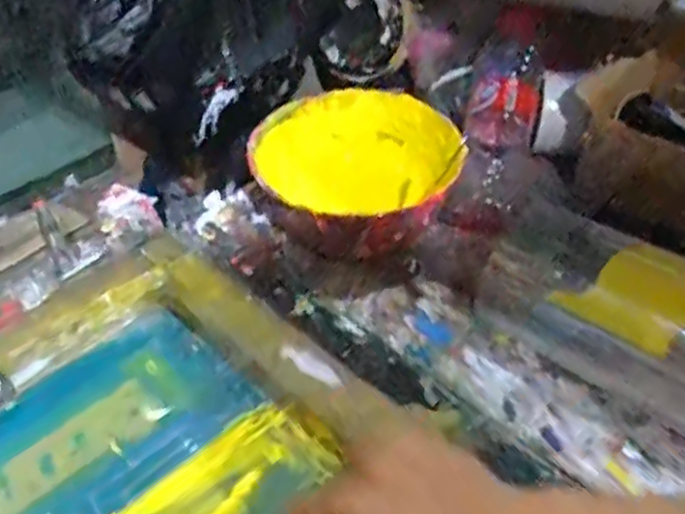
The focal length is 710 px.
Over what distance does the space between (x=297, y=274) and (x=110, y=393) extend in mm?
177

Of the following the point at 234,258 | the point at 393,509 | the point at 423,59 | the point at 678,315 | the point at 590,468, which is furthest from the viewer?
the point at 423,59

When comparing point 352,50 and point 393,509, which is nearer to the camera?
point 393,509

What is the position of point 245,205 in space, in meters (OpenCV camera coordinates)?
(-0.090, -0.048, 0.665)

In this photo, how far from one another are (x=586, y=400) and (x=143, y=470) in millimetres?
301

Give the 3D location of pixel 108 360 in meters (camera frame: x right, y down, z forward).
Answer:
(-0.172, 0.077, 0.527)

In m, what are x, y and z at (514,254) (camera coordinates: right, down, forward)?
(0.126, -0.002, 0.522)

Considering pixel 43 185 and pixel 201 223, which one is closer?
pixel 201 223

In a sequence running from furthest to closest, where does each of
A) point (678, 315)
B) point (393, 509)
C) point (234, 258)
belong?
point (234, 258) → point (678, 315) → point (393, 509)

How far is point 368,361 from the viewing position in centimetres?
53.0

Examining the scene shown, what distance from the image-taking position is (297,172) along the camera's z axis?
26.13 inches

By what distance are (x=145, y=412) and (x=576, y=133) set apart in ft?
1.463

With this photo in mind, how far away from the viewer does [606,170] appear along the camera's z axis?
2.047 ft

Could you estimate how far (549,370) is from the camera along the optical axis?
0.509 meters

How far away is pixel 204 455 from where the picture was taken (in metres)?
0.464

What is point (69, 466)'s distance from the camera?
0.458 m

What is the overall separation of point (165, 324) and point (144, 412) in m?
0.079

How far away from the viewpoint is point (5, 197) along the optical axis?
0.800 m

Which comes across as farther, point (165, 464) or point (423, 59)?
point (423, 59)

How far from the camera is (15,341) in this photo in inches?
19.60

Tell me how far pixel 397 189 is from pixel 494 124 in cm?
10.4

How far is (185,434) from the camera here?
18.73 inches

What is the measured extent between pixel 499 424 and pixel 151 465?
23.2 centimetres
